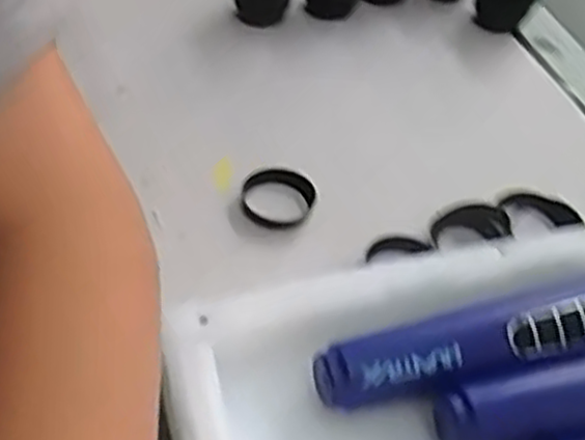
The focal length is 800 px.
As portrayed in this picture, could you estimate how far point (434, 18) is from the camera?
2.179 ft

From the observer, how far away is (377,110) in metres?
0.613

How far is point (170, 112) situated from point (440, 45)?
22.1 cm

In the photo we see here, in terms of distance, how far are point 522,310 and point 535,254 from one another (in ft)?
0.199

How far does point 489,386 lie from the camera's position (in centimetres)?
34.8

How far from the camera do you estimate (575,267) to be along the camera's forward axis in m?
0.406

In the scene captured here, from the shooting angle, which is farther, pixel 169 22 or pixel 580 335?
pixel 169 22

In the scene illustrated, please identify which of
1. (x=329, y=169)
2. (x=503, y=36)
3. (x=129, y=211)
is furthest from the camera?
(x=503, y=36)

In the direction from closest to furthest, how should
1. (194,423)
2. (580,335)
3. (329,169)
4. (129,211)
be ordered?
(129,211)
(194,423)
(580,335)
(329,169)

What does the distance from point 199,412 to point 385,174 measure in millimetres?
300

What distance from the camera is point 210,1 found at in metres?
0.633

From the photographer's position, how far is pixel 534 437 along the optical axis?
13.51 inches

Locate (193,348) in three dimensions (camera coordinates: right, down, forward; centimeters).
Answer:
(-4.3, 5.6, 34.5)

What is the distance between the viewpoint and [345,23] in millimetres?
638

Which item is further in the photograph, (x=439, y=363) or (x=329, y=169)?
(x=329, y=169)

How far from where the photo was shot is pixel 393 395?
34.4 cm

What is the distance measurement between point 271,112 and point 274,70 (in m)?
0.036

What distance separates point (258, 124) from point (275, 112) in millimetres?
15

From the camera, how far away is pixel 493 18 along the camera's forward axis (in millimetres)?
669

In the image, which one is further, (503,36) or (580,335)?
(503,36)

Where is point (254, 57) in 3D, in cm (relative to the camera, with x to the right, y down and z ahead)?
(-3.0, -12.6, 62.3)

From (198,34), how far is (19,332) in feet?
1.401

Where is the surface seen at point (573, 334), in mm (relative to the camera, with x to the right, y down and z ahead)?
(127, 52, 372)
